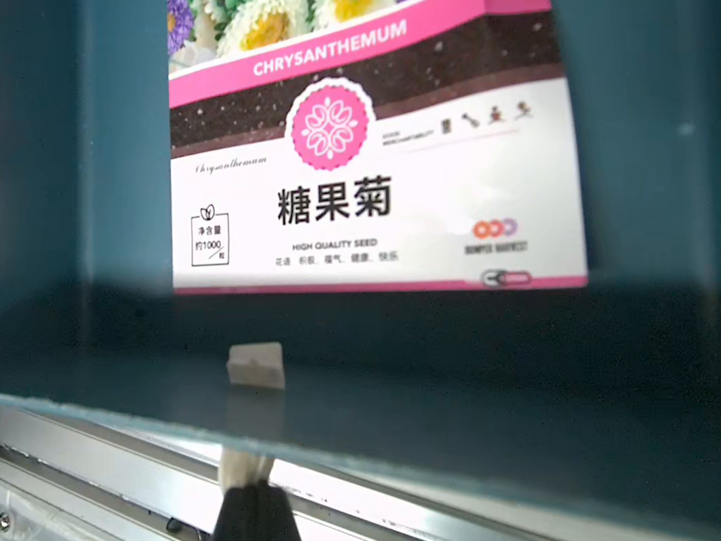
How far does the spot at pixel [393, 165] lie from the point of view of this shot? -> 13.5 centimeters
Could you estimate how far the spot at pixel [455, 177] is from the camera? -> 13.2 centimeters
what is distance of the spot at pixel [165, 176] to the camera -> 15.9 centimeters
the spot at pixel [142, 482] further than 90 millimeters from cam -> yes
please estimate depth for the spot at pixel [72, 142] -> 16.7 centimeters
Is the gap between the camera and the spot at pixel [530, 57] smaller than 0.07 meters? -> no
